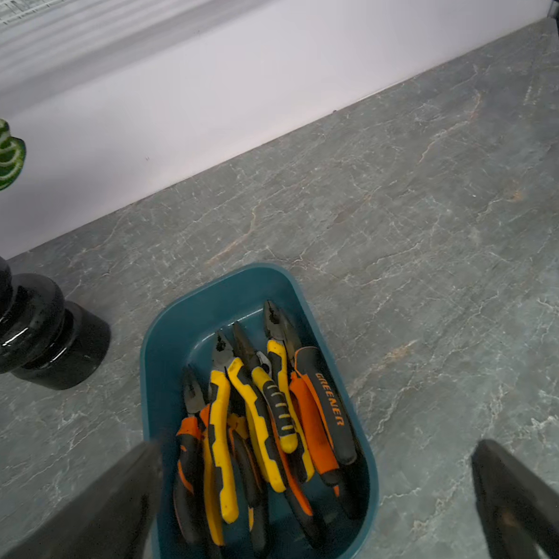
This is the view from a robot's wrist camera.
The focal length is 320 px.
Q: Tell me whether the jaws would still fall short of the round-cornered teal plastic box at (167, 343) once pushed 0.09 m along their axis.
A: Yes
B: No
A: A: Yes
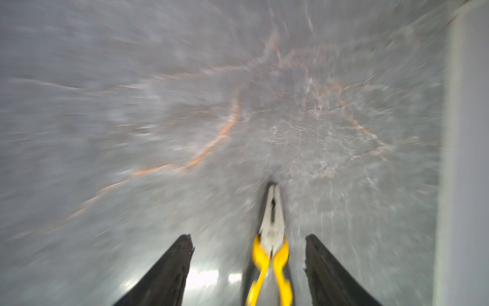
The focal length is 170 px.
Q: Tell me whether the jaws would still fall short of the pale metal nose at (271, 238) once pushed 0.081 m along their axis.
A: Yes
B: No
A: B: No
